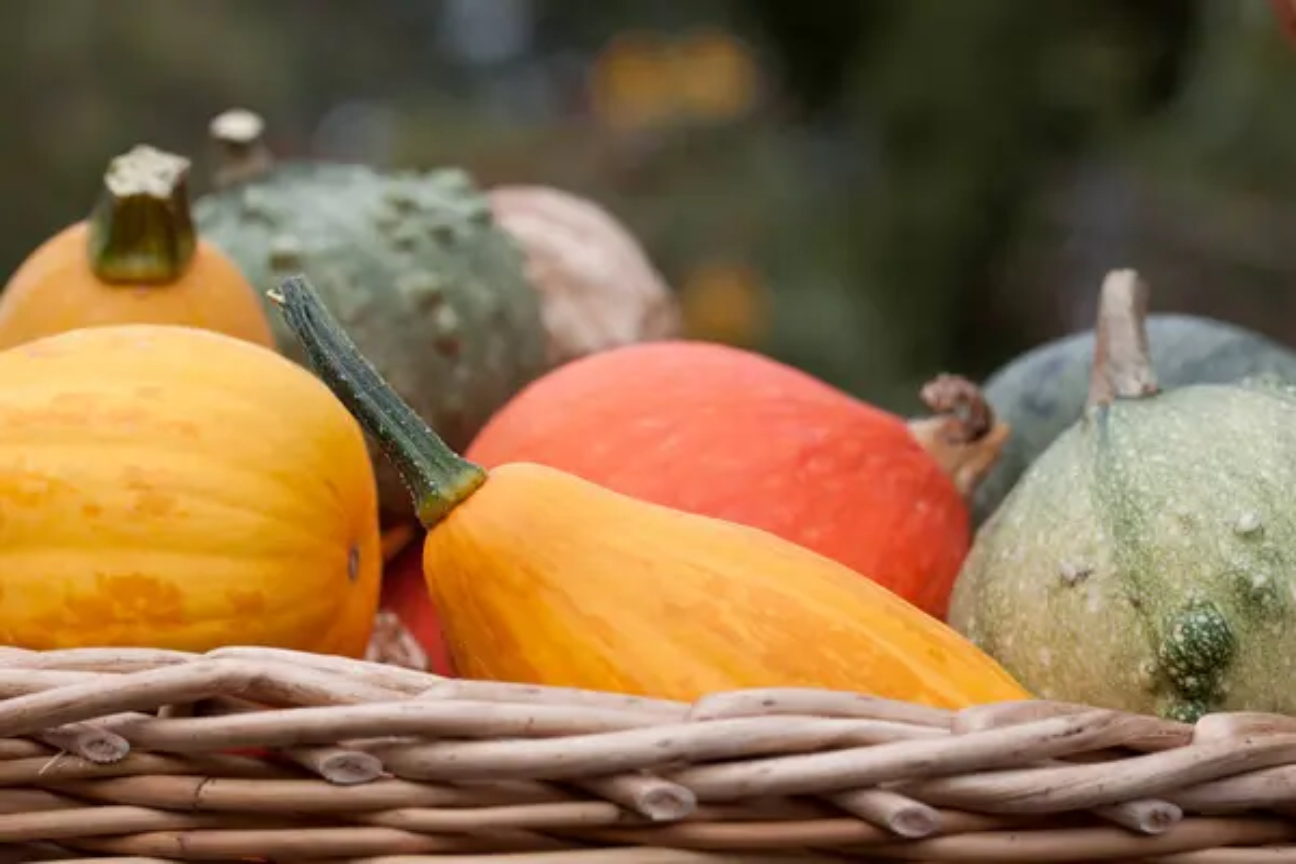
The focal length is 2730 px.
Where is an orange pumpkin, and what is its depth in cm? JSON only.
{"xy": [631, 575], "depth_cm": 57.5}
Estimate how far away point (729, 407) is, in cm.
68.8
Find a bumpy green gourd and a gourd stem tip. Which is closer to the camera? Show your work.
Bumpy green gourd: pixel (385, 273), depth ≈ 79.9 cm
Gourd stem tip: pixel (379, 407), depth ≈ 58.7 cm
Comparison: 58.7 < 79.9
Closer: gourd stem tip
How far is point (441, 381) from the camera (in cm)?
79.1
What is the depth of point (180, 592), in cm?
58.5
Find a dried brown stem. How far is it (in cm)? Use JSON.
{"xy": [960, 430], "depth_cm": 74.8}
